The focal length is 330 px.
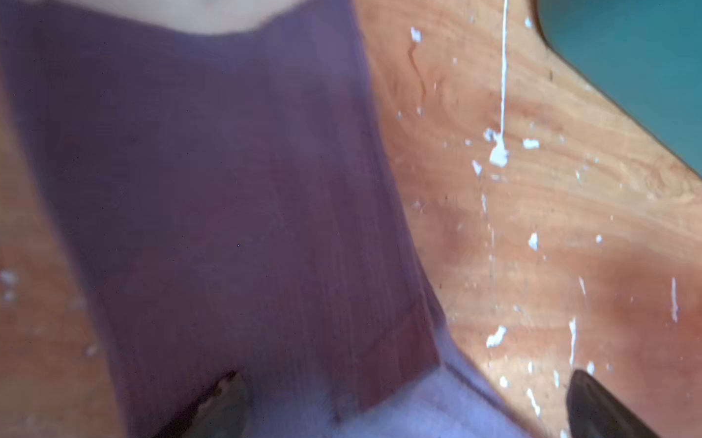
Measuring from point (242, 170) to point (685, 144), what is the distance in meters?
0.231

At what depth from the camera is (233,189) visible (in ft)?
0.346

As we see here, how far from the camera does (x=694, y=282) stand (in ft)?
0.649

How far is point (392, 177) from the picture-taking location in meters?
0.121

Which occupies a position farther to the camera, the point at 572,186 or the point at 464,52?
the point at 572,186

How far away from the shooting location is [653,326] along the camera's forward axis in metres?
0.182

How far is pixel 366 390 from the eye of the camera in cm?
11.6

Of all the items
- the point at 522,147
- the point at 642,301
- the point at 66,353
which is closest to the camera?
the point at 66,353

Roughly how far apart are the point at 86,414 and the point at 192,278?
38 mm

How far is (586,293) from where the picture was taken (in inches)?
6.29

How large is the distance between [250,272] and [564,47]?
0.513 ft

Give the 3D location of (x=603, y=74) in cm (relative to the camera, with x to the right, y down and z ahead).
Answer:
(12.0, -6.4, 13.7)

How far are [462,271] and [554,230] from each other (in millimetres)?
58

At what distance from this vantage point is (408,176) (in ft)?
0.404

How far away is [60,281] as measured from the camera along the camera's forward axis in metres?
0.095

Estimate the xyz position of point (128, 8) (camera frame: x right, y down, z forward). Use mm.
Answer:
(-58, -53, 95)

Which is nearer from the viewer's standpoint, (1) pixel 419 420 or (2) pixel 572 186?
(1) pixel 419 420

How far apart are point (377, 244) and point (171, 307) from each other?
6.3 centimetres

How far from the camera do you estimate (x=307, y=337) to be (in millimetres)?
111

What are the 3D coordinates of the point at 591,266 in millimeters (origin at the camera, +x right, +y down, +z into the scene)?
(129, 24, 160)

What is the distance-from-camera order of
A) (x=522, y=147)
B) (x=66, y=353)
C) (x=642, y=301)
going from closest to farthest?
(x=66, y=353) < (x=522, y=147) < (x=642, y=301)

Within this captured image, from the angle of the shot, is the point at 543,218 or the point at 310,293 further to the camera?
the point at 543,218

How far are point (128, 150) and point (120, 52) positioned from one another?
24mm
